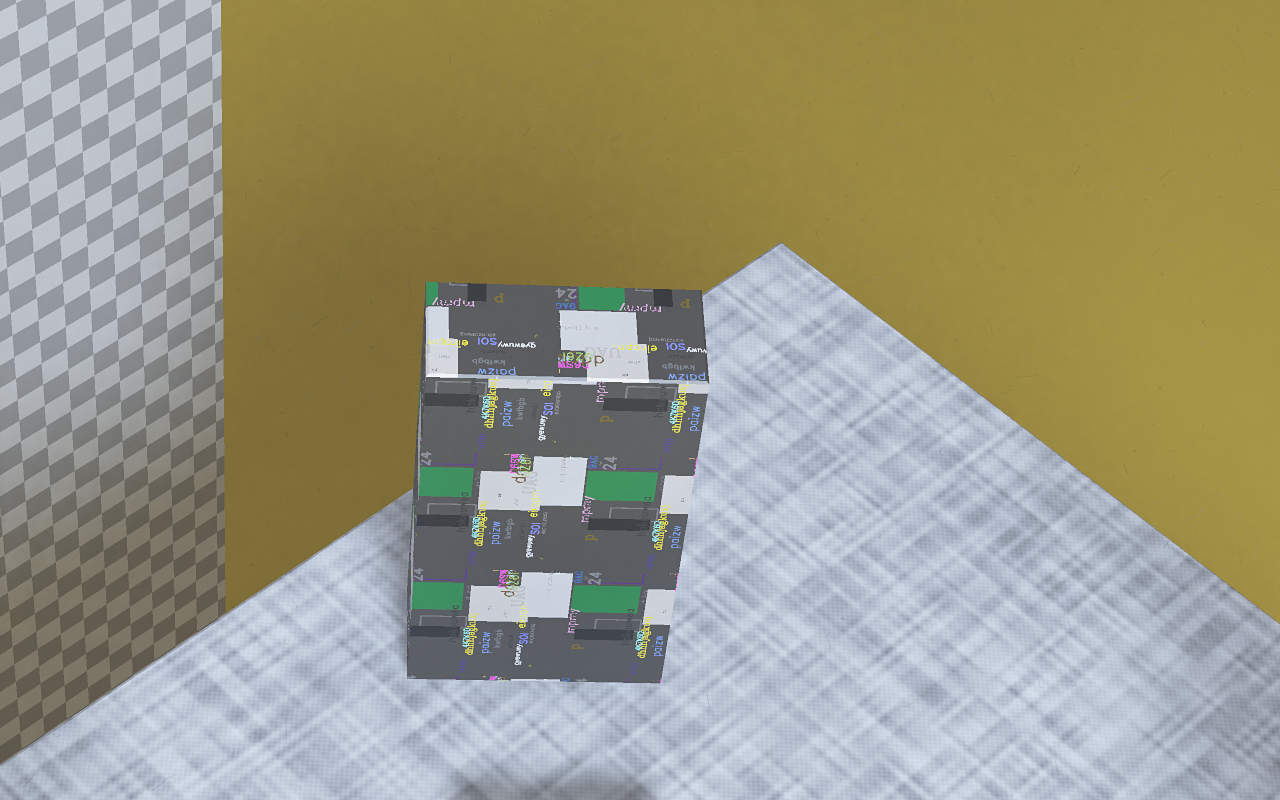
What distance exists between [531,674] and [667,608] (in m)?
0.058

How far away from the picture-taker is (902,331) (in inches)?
92.44

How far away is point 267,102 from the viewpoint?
2.447 meters

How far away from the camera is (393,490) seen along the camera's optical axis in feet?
7.225

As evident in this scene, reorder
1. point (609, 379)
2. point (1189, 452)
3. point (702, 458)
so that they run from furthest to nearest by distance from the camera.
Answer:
point (1189, 452) > point (702, 458) > point (609, 379)

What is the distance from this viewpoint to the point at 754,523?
1.166 metres

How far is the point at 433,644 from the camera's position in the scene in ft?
3.575

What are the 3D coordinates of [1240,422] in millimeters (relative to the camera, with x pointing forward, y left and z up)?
(2319, -437, -16)

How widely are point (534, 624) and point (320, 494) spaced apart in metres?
1.125

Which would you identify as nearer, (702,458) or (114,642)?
(702,458)

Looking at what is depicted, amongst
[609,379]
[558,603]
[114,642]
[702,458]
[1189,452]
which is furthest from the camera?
[1189,452]

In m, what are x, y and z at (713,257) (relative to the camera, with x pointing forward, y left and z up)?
(2.381, -0.055, 0.107)

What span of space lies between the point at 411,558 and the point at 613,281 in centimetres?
127.5

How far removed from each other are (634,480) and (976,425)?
0.222 meters

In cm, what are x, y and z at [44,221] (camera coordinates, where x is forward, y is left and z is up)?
(151.8, 28.4, 8.5)

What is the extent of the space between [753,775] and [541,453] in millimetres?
151

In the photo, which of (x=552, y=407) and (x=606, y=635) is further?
(x=606, y=635)

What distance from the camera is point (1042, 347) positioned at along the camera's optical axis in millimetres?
2350

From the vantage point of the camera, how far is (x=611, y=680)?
1110 mm

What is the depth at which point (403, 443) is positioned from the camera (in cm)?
223.1

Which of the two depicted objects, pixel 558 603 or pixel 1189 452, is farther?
pixel 1189 452

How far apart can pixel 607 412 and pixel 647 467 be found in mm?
30

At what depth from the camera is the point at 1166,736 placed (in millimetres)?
1119
